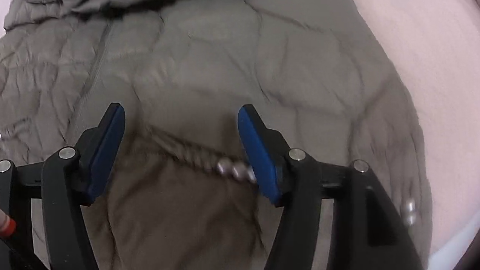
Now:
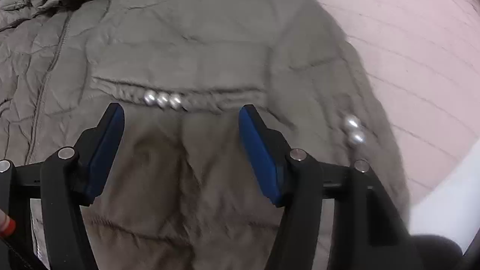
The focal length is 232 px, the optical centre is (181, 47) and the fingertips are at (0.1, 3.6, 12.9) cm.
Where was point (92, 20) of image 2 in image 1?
[141, 42]
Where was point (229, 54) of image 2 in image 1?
[315, 125]
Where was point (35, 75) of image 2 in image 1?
[64, 98]
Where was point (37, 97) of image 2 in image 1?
[67, 128]
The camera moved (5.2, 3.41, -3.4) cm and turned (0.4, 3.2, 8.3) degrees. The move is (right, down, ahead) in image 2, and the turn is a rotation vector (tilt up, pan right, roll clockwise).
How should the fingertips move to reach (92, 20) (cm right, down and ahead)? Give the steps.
In image 1: (141, 42)
Lens distortion: too large to triangulate
Estimated depth ≈ 25.5 cm
Right of the camera ≈ -10.4 cm
Down from the camera ≈ -3.1 cm
From the fingertips = (right, down, depth) - fingertips = (-10.4, -3.1, 25.5) - (0.1, 3.6, 12.9) = (-10.5, -6.7, 12.6) cm
Would the fingertips close on that exact spot? no
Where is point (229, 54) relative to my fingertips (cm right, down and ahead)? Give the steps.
In image 1: (315, 125)
Lens distortion: too large to triangulate
Estimated depth ≈ 16.7 cm
Right of the camera = (x - centre x) × depth / focal length = (229 - 181) × 16.7 / 232 = 3.5 cm
Down from the camera = (y - centre y) × depth / focal length = (54 - 47) × 16.7 / 232 = 0.5 cm
From the fingertips = (right, down, depth) - fingertips = (3.5, 0.5, 16.7) - (0.1, 3.6, 12.9) = (3.4, -3.1, 3.8) cm
Would the fingertips close on that exact spot? no
